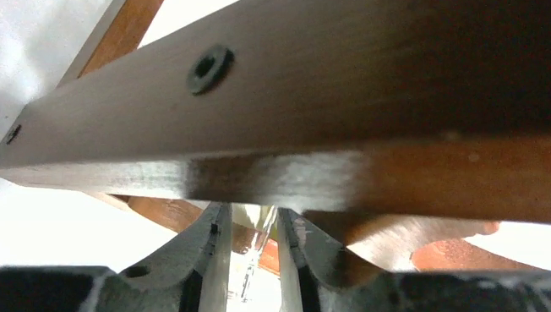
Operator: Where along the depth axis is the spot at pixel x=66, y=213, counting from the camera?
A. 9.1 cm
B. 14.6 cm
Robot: B. 14.6 cm
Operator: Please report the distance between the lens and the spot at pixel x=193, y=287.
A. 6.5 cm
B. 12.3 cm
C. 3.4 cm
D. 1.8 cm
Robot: A. 6.5 cm
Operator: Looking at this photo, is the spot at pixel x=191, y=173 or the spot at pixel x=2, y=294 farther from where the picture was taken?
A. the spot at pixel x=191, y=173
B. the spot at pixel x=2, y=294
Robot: A. the spot at pixel x=191, y=173
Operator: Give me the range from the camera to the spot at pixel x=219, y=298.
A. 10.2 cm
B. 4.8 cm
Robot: A. 10.2 cm
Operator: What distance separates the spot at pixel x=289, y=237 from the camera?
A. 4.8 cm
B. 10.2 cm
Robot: B. 10.2 cm
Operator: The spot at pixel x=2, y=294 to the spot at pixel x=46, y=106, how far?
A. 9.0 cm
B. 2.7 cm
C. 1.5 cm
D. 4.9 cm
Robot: A. 9.0 cm
